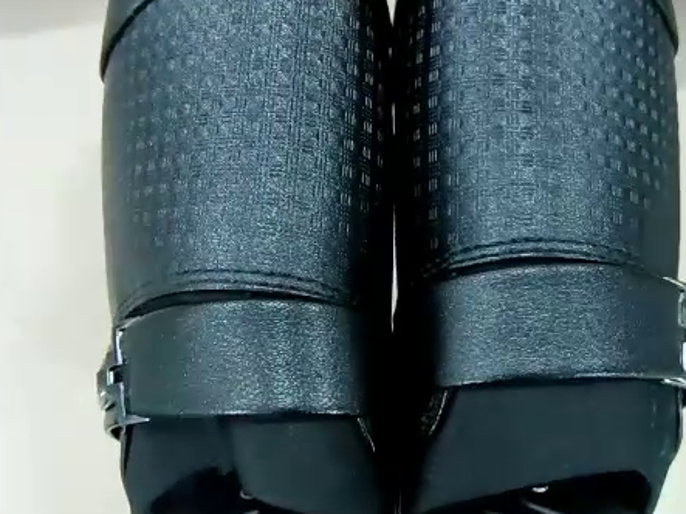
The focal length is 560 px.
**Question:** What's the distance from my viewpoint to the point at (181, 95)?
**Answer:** 0.105 m.

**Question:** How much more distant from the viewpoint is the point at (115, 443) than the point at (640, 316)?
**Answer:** 0.226 m.

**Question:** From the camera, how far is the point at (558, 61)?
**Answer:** 0.097 m.

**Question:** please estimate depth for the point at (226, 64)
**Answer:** 0.103 m.

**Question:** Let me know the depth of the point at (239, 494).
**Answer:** 0.095 m.

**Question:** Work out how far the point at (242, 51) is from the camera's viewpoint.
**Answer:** 0.103 m.

